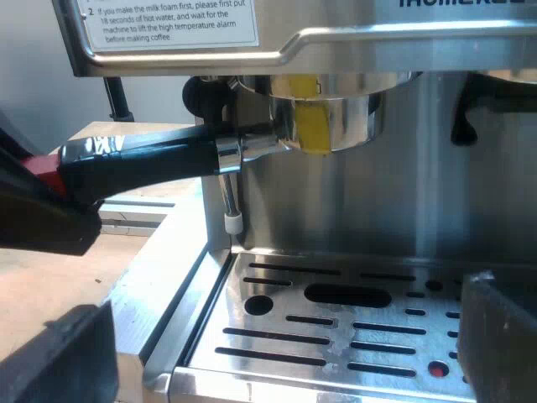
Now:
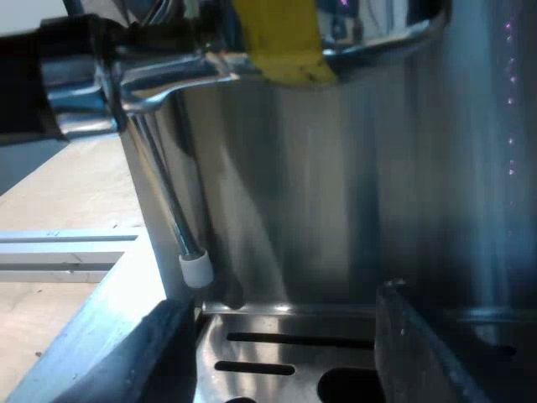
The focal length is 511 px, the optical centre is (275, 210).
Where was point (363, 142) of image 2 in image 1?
[342, 156]
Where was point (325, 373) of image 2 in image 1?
[309, 285]
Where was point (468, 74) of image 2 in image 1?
[399, 127]
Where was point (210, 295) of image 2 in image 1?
[236, 242]
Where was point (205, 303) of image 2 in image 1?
[233, 246]
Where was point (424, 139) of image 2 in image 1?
[374, 158]
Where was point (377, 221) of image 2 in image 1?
[345, 201]
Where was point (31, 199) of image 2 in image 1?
hidden
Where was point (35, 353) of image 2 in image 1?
[95, 280]
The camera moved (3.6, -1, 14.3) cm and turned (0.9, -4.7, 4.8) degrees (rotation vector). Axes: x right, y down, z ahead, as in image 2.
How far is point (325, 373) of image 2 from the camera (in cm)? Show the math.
In image 1: (309, 285)
Lens distortion: small
Without the rotation = (309, 285) rotated by (-0.9, 4.7, -4.8) degrees = (358, 289)
Disparity in y = 289 − 373 = -84 px
Pixels from centre = 289 − 210 = 79 px
Depth = (focal length × move down − pixels from centre × move ahead) ÷ disparity = (511 × (-1) − 79 × 14.3) ÷ (-84) = (-511 − 1129.7) ÷ (-84) = -1640.7 ÷ (-84) = 19.5 cm
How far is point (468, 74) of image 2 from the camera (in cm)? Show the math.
In image 1: (399, 127)
Lens distortion: small
Without the rotation = (399, 127) rotated by (-0.9, 4.7, -4.8) degrees = (437, 121)
Disparity in y = 121 − 74 = 47 px
Pixels from centre = 121 − 210 = -89 px
Depth = (focal length × move down − pixels from centre × move ahead) ÷ disparity = (511 × (-1) − (-89) × 14.3) ÷ 47 = (-511 − (-1272.7)) ÷ 47 = 761.7 ÷ 47 = 16.2 cm
